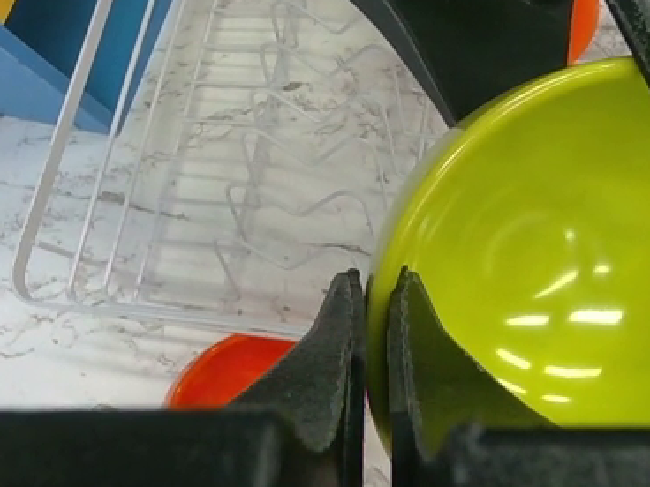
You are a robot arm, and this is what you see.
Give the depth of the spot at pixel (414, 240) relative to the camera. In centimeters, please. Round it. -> 13 centimeters
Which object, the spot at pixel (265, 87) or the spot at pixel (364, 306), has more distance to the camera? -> the spot at pixel (265, 87)
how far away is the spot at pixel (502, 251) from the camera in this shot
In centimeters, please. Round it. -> 17 centimeters
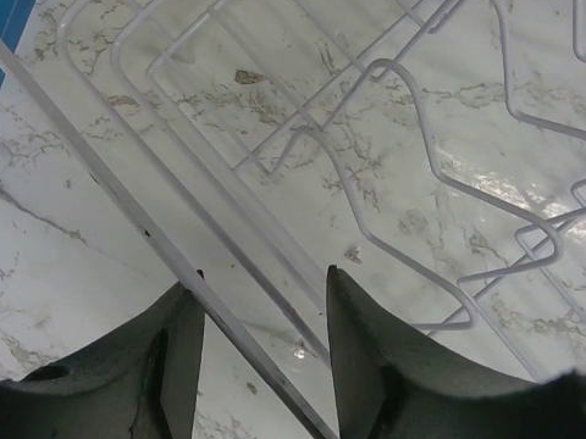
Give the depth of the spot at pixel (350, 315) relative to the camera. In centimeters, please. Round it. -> 11 centimeters
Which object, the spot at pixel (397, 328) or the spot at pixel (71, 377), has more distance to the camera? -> the spot at pixel (397, 328)
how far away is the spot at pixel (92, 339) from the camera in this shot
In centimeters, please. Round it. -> 25 centimeters
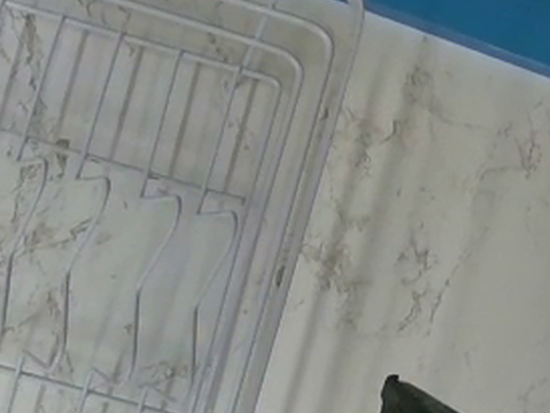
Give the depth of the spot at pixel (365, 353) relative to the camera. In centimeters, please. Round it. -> 41 centimeters
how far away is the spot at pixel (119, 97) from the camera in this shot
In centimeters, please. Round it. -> 40 centimeters
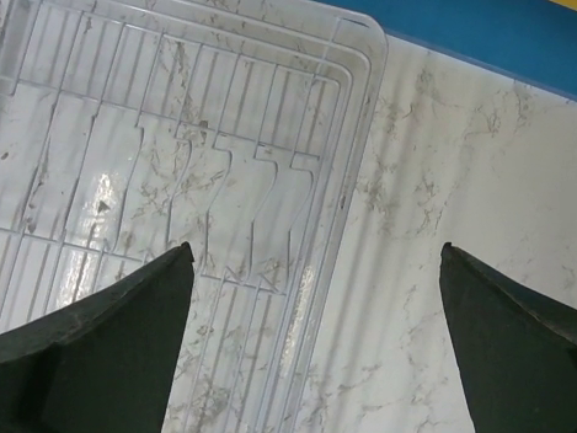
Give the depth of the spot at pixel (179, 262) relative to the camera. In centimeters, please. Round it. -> 14 centimeters
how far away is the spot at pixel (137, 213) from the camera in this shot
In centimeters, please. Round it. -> 39 centimeters
